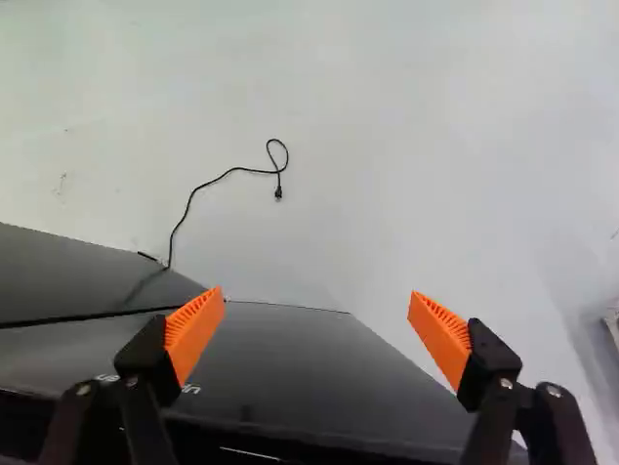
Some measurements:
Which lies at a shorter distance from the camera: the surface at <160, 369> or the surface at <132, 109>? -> the surface at <160, 369>
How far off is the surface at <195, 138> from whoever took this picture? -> approximately 1097 millimetres
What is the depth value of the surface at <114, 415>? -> approximately 103 millimetres
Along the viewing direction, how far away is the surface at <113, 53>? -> approximately 1246 millimetres
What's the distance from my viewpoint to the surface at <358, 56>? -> approximately 1186 millimetres
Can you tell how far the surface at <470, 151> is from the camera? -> approximately 1033 millimetres
